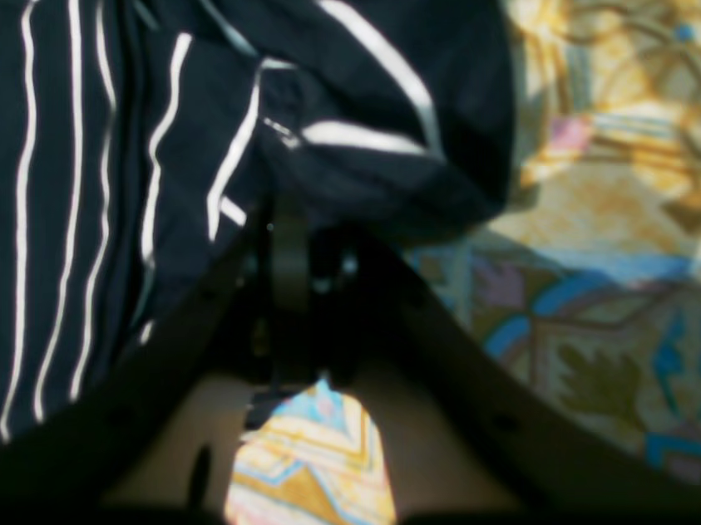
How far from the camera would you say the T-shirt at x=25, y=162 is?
Around 6.2 inches.

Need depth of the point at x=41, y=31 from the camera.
Around 5.8 inches.

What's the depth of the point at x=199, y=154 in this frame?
Around 5.0 inches.

